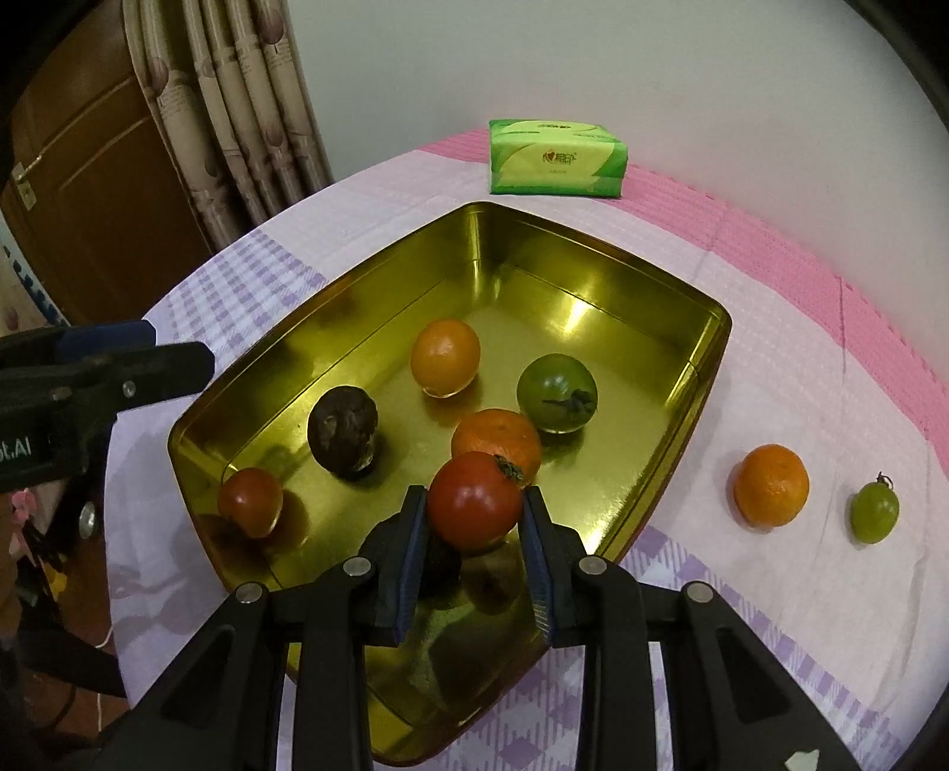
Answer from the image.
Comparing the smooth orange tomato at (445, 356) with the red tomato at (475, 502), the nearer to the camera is the red tomato.
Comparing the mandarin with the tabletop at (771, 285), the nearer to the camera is the mandarin.
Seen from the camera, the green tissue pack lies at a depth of twenty-eight centimetres.
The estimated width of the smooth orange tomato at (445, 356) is three centimetres.
